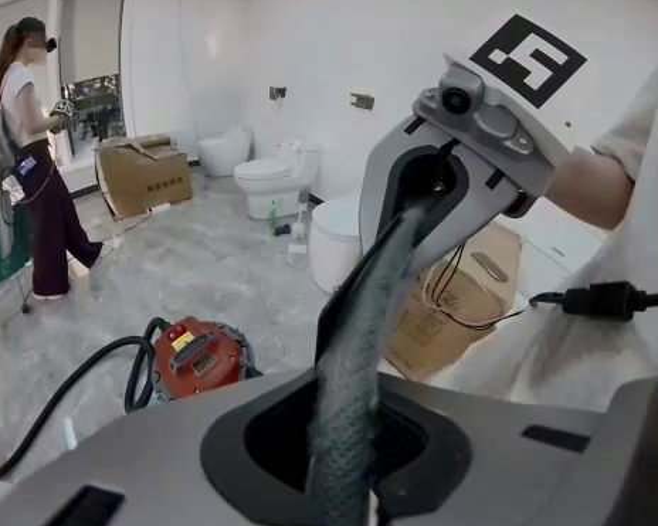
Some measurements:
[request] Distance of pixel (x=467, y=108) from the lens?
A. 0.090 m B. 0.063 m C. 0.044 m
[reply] A. 0.090 m
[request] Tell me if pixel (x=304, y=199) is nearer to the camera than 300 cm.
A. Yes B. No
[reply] A. Yes
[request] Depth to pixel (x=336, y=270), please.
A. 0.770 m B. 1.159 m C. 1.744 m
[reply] B. 1.159 m
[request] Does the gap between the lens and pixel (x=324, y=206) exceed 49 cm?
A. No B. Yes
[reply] B. Yes
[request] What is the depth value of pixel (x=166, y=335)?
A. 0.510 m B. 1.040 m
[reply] A. 0.510 m
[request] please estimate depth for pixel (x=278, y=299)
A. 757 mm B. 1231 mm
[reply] B. 1231 mm
